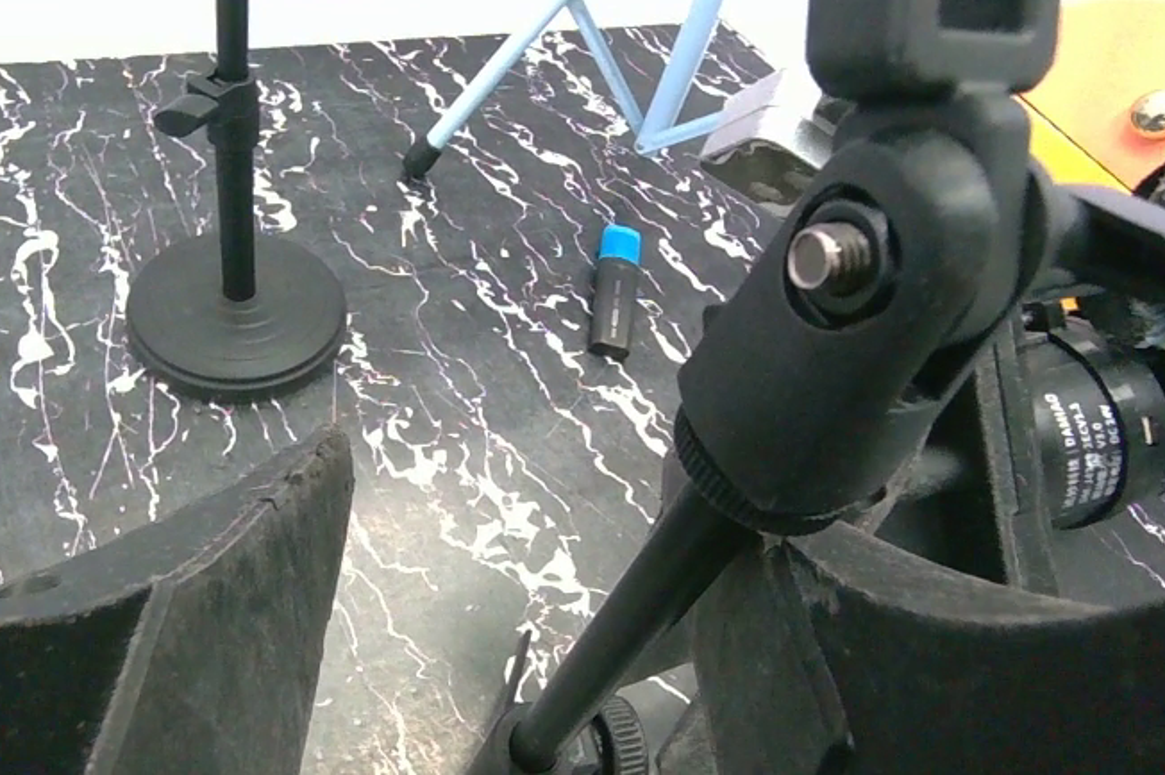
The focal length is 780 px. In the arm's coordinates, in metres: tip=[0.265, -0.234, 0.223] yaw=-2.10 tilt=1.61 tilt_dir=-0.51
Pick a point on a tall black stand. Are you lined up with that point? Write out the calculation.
Tall black stand: pixel (238, 300)
Going straight down, the gripper lands at: (378, 748)
Error right in the image ≈ -0.100 m
Error up in the image ≈ 0.200 m
Image right, in the arm's axes = (cos(yaw), sin(yaw)) = (cos(-2.10), sin(-2.10)) = (-0.505, -0.863)
Image up, in the arm's axes = (-sin(yaw), cos(yaw)) = (0.863, -0.505)
Move = error right × image right + error up × image up = -0.100 × (-0.505, -0.863) + 0.200 × (0.863, -0.505) = (0.223, -0.015) m
New position = tip + move = (0.265, -0.234) + (0.223, -0.015) = (0.488, -0.249) m
Distance to move = √(0.223² + (-0.015)²) = 0.224 m
Lined up (within 0.02 m)? 0.224 ≥ 0.02, so no
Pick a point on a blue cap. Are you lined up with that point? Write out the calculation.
Blue cap: pixel (622, 240)
Going straight down, the gripper lands at: (378, 748)
Error right in the image ≈ 0.119 m
Error up in the image ≈ 0.313 m
Image right, in the arm's axes = (cos(yaw), sin(yaw)) = (cos(-2.10), sin(-2.10)) = (-0.505, -0.863)
Image up, in the arm's axes = (-sin(yaw), cos(yaw)) = (0.863, -0.505)
Move = error right × image right + error up × image up = 0.119 × (-0.505, -0.863) + 0.313 × (0.863, -0.505) = (0.210, -0.261) m
New position = tip + move = (0.265, -0.234) + (0.210, -0.261) = (0.475, -0.495) m
Distance to move = √(0.210² + (-0.261)²) = 0.335 m
Lined up (within 0.02 m)? 0.335 ≥ 0.02, so no
